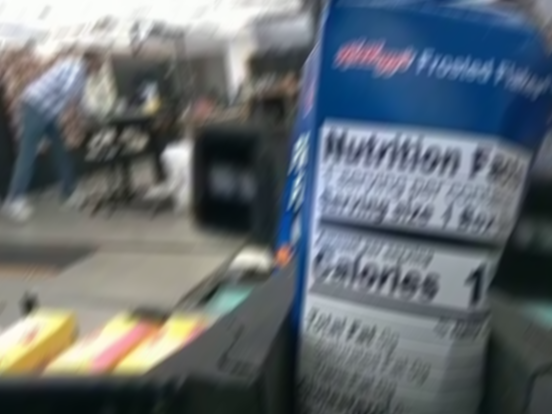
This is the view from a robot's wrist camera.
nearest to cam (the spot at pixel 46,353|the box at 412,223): box at 412,223
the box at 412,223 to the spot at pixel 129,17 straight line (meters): 6.07
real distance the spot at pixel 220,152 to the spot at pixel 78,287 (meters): 3.18
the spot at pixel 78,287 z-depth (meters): 3.11
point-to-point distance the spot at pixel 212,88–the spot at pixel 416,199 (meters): 5.58
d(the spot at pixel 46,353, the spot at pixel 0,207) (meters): 5.85
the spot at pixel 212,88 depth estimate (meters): 5.42
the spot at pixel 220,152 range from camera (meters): 0.23
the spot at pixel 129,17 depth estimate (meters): 5.47
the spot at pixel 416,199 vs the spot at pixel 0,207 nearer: spot at pixel 416,199
